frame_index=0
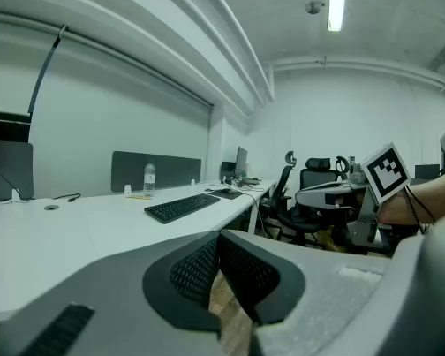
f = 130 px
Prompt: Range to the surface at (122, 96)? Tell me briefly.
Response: 0.75 meters, roughly.

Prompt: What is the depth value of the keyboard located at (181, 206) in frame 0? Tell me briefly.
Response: Roughly 0.63 meters.

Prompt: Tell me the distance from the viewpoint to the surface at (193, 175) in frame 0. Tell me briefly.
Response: Around 1.22 meters.

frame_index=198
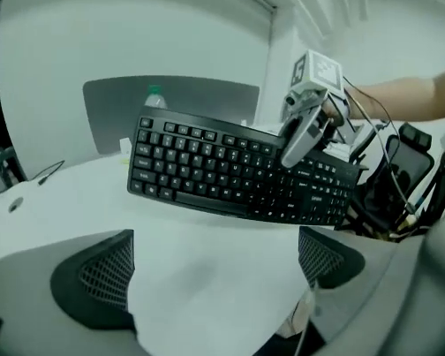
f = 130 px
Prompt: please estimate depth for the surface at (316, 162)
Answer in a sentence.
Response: It's 0.21 meters away.

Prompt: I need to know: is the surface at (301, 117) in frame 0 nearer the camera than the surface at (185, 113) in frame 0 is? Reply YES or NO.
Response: NO

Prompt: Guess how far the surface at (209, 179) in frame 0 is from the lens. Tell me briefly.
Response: Close to 1.76 meters.

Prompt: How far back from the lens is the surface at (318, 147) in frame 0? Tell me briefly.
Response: 1.95 meters.

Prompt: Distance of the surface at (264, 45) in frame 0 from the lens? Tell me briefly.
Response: Estimated at 1.63 meters.

